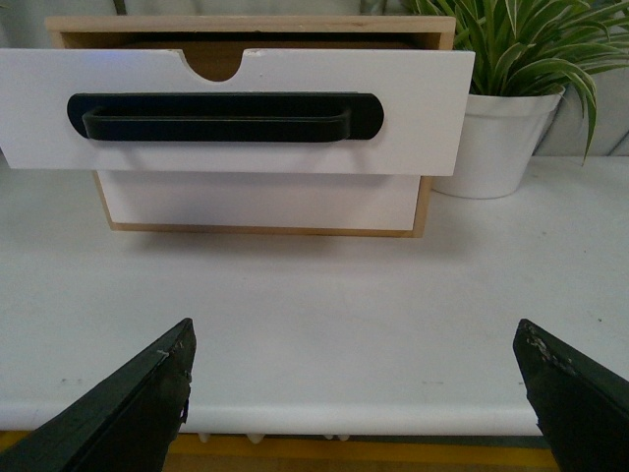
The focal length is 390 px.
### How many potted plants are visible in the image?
One potted plant

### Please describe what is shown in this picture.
A small wooden drawer unit with white fronts, its upper drawer pulled open and fitted with a black handle, stands on a pale surface beside a green plant in a white pot, with two dark gripper fingers in the foreground.

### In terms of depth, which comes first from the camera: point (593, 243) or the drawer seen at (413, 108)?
It's the drawer seen at (413, 108).

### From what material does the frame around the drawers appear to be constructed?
Light-coloured wood

